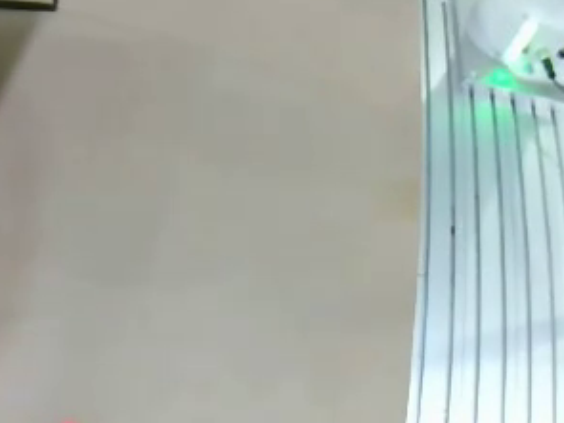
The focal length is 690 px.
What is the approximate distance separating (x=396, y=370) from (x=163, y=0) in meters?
0.460

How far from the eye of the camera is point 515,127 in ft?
2.918

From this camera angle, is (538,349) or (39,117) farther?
(538,349)

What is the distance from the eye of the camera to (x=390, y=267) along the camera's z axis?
0.574m

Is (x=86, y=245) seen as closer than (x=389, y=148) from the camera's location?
Yes

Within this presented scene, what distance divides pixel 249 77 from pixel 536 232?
388 mm

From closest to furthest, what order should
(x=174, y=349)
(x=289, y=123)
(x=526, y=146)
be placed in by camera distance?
(x=174, y=349) < (x=289, y=123) < (x=526, y=146)

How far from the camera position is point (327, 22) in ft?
2.412

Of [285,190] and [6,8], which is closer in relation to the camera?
[285,190]

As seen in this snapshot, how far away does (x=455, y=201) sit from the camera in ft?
2.653

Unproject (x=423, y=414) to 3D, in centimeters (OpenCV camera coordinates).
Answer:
(14.4, 19.5, 65.7)

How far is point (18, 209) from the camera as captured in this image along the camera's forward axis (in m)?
0.561

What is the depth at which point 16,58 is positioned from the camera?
662mm

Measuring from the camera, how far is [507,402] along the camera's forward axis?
67.3 cm

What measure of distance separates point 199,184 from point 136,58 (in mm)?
169

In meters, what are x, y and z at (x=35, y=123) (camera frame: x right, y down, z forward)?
(-0.227, -0.086, 0.616)

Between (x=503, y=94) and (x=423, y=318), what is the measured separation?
0.376 meters

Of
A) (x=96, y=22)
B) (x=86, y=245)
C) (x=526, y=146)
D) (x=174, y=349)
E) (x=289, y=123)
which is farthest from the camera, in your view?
(x=526, y=146)

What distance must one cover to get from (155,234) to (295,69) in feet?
0.773

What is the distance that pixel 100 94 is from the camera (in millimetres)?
643

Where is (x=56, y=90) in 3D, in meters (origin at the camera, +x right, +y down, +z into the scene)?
(-0.214, -0.121, 0.642)

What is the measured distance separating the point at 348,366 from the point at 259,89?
0.941 feet

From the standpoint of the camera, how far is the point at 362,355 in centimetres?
52.7
